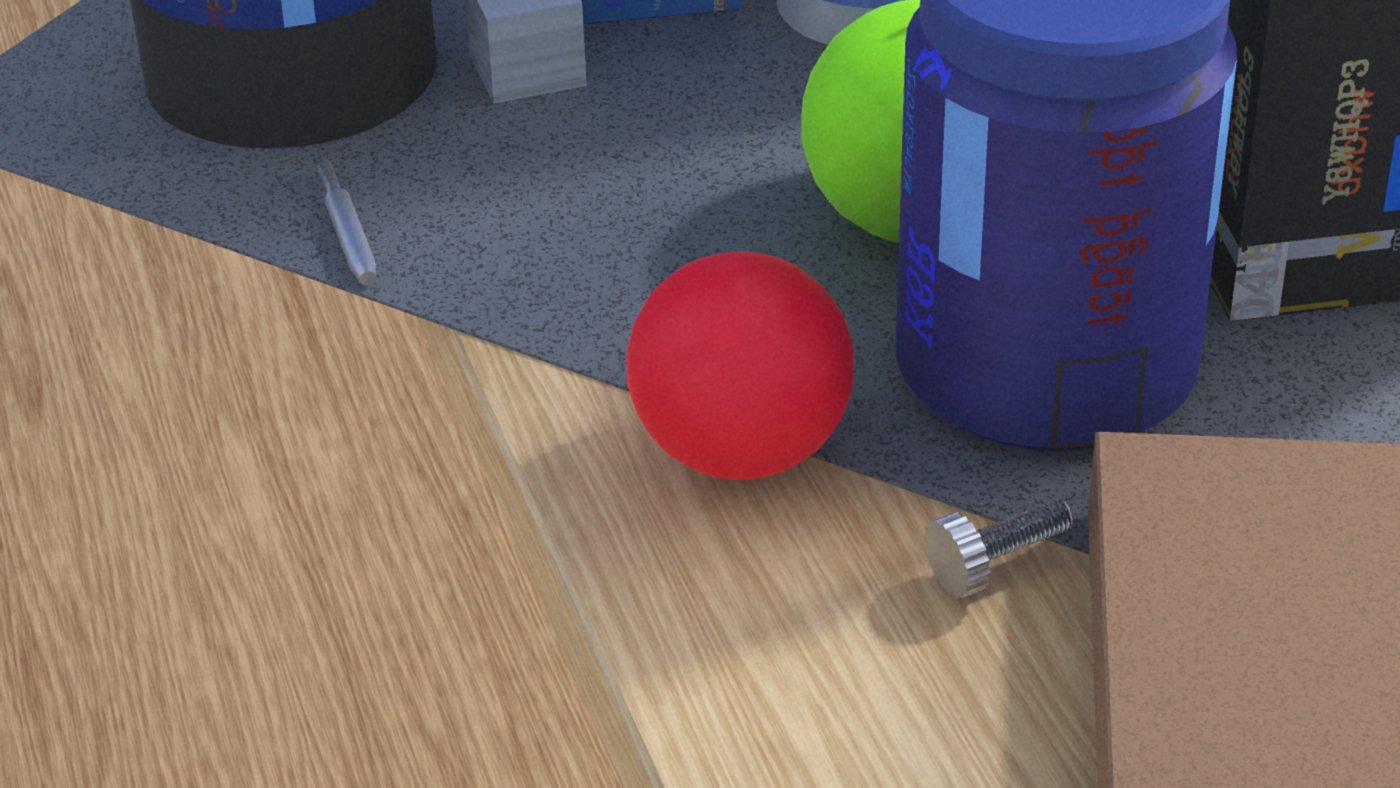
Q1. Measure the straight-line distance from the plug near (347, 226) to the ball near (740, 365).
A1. 16.0 cm

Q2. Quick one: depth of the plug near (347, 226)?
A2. 74.4 cm

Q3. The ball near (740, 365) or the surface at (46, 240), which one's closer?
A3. the ball near (740, 365)

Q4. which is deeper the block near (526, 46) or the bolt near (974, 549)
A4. the block

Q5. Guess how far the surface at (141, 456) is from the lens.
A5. 215.2 cm

